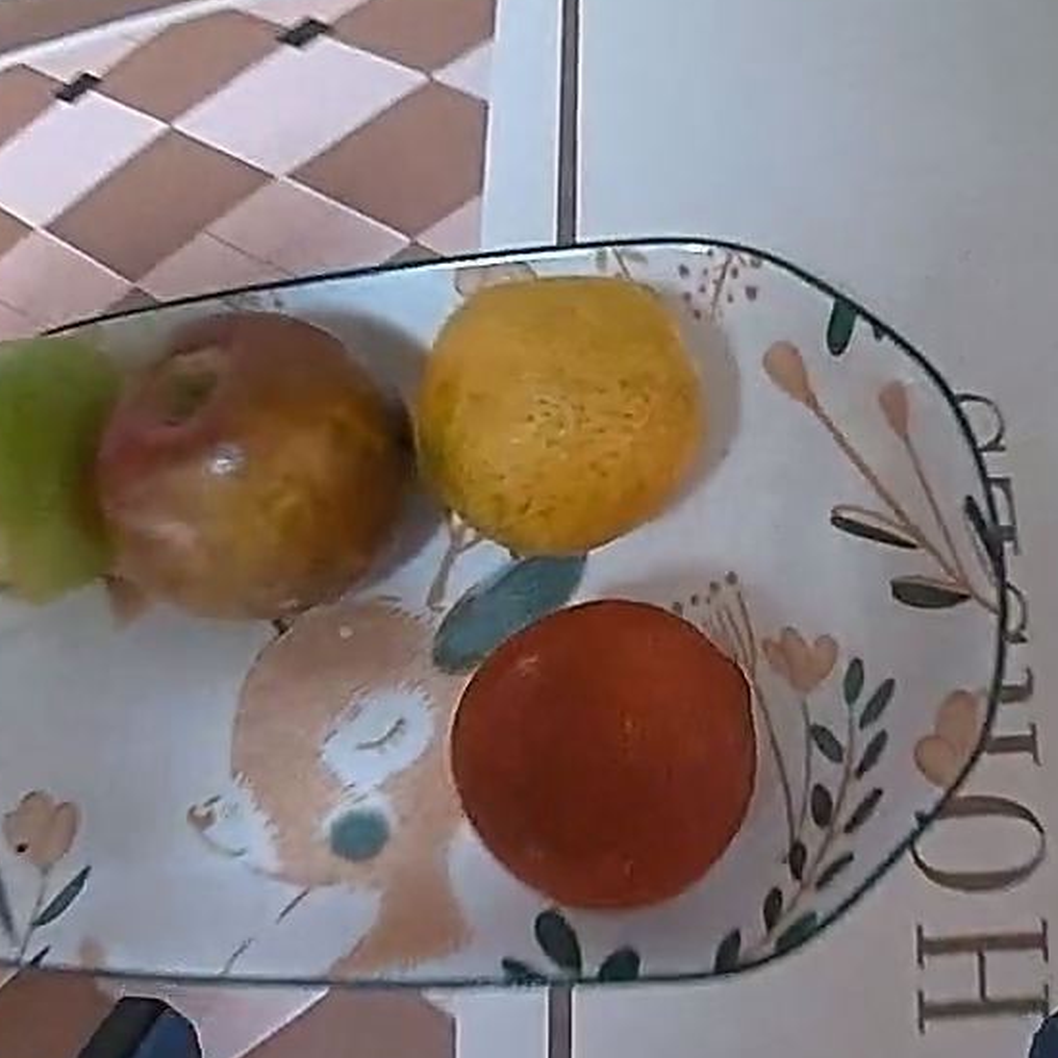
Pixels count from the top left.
[request] Moving sideways at a steady speed, the green fruit at (x=2, y=485) would exit the picture slowest by heading which way, left or right?
[reply] right
[request] If the dark orange fruit at (x=601, y=753) stays put and the green fruit at (x=2, y=485) is nudged so they separate, which way is the green fruit at (x=2, y=485) nudged, right or left, as the camera sees it?
[reply] left
